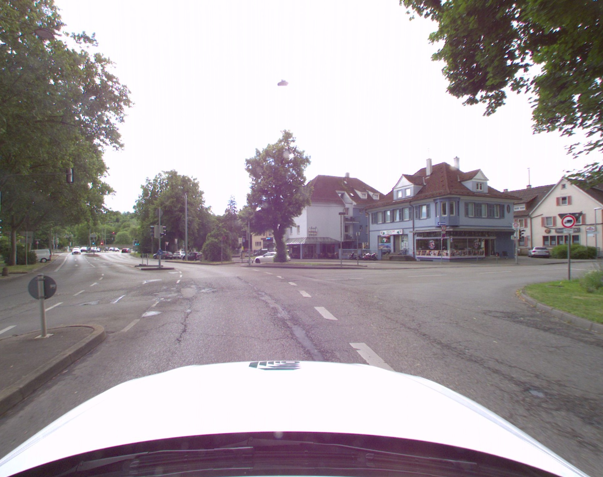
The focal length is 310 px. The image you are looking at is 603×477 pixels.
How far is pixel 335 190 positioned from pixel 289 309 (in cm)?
4700

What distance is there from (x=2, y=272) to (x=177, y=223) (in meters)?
41.2

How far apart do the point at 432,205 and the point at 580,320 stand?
32.0 m

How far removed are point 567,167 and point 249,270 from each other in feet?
56.3

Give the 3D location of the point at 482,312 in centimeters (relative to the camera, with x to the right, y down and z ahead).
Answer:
(420, 173, 779)

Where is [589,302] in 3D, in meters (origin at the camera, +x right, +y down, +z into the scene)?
(7.53, 1.69, 9.04)

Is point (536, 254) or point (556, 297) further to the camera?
point (536, 254)

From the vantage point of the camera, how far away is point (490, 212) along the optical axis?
125 ft

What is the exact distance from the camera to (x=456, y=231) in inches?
1403

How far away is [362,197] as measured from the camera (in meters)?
54.2

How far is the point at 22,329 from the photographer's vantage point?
5.82m

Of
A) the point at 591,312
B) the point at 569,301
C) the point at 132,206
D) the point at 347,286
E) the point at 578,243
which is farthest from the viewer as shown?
the point at 132,206

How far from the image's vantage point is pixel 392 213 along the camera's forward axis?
42.5 m

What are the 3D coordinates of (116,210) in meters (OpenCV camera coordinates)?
(-27.78, -4.06, 43.64)

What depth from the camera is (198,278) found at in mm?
15978

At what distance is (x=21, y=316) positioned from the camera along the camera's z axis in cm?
702

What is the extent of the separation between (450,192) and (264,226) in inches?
784

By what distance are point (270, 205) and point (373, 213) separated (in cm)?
2214

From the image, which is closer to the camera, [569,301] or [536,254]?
[569,301]

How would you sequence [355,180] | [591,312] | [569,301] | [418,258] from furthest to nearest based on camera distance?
[355,180], [418,258], [569,301], [591,312]

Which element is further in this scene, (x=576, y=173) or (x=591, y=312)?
(x=576, y=173)

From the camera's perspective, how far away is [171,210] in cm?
6251

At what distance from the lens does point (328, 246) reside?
5795 centimetres
